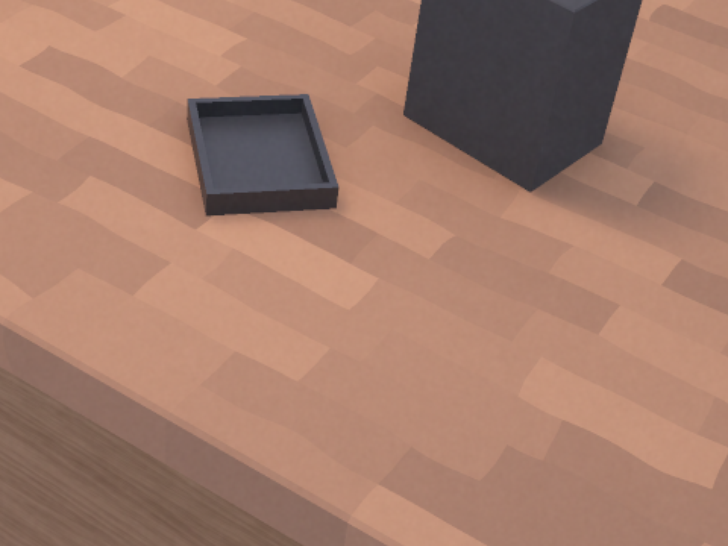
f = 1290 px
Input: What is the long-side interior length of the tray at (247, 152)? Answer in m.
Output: Roughly 0.065 meters
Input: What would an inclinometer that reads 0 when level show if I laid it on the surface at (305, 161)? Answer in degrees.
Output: Roughly 1 deg
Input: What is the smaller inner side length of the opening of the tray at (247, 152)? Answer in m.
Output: Roughly 0.052 meters
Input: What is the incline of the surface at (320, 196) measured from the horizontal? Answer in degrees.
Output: Roughly 89 deg
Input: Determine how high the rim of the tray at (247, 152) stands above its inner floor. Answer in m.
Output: Roughly 0.009 meters
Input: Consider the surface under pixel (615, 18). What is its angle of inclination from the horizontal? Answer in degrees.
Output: Roughly 90 deg
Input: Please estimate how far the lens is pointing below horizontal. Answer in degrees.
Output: Roughly 42 deg
